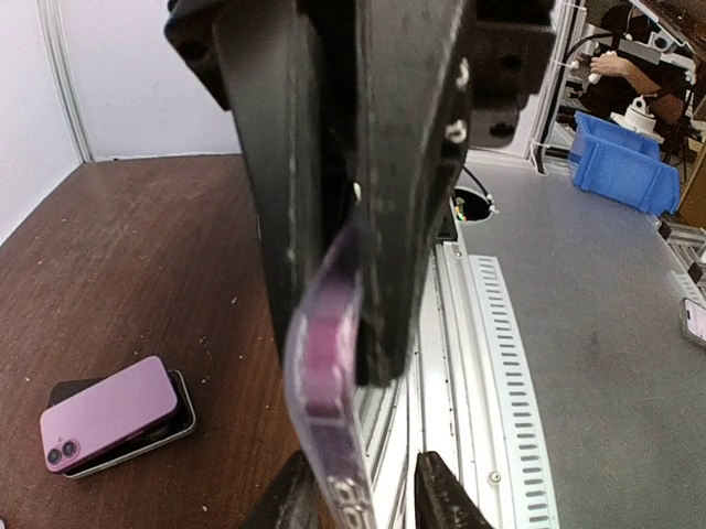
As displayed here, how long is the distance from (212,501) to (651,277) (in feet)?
2.048

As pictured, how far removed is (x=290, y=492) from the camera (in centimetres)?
6.9

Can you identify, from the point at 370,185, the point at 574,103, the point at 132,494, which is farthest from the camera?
the point at 574,103

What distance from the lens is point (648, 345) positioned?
0.360 metres

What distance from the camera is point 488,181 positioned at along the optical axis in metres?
0.609

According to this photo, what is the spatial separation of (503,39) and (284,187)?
2.65 inches

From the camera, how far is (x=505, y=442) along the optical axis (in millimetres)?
285

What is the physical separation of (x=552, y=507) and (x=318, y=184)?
317 mm

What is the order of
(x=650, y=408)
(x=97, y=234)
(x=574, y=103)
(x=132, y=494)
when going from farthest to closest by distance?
1. (x=574, y=103)
2. (x=97, y=234)
3. (x=650, y=408)
4. (x=132, y=494)

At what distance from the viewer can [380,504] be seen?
24.8 centimetres

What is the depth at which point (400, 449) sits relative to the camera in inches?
11.16

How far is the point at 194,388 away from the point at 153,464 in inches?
3.27

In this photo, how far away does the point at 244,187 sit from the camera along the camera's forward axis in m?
0.564

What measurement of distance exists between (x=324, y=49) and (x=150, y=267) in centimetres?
44.7

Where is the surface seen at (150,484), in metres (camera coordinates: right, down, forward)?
(-0.177, 0.174, 0.241)

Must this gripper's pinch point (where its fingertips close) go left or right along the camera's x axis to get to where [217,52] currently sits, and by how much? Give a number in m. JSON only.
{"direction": "left", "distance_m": 0.030}

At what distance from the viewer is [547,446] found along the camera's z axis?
0.279 metres

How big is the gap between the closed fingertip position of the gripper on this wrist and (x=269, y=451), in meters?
0.220

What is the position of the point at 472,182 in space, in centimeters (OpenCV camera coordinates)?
(18.5, -15.8, 59.4)

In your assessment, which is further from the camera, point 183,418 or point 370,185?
point 183,418

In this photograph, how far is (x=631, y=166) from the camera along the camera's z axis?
54.2cm

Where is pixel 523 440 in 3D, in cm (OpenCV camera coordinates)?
(14.1, 14.5, 28.5)

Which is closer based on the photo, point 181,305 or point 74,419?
point 74,419

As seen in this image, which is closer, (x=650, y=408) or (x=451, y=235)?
(x=650, y=408)

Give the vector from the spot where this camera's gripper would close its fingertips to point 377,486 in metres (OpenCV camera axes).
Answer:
(0.010, 0.112, 0.166)

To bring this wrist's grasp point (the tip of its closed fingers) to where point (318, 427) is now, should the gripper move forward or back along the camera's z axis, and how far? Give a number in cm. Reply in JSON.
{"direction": "back", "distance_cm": 3.6}
